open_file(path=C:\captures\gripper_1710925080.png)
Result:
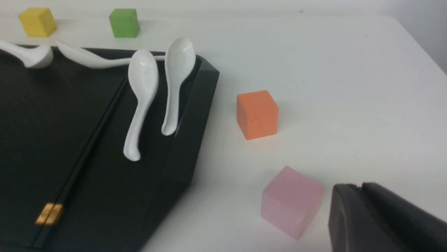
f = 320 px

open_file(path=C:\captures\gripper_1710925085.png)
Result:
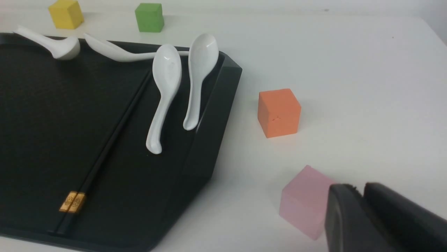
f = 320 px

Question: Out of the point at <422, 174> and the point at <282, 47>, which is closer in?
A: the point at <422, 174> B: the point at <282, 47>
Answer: A

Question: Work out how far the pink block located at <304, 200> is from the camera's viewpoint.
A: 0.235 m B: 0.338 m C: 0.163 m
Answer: A

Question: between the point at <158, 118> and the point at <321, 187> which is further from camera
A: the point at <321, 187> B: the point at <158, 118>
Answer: B

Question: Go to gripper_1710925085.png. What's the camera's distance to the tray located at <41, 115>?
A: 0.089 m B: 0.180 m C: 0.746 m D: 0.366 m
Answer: D

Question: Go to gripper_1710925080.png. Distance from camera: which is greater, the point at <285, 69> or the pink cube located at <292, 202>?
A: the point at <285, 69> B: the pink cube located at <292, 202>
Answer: A

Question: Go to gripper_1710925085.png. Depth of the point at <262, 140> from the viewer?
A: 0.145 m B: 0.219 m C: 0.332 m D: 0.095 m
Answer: C

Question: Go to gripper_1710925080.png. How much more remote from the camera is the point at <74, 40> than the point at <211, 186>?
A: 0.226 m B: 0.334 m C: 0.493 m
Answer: A

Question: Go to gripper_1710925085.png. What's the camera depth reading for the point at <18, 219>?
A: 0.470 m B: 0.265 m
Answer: B

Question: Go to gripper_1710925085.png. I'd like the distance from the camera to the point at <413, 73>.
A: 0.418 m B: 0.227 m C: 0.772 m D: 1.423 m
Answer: A

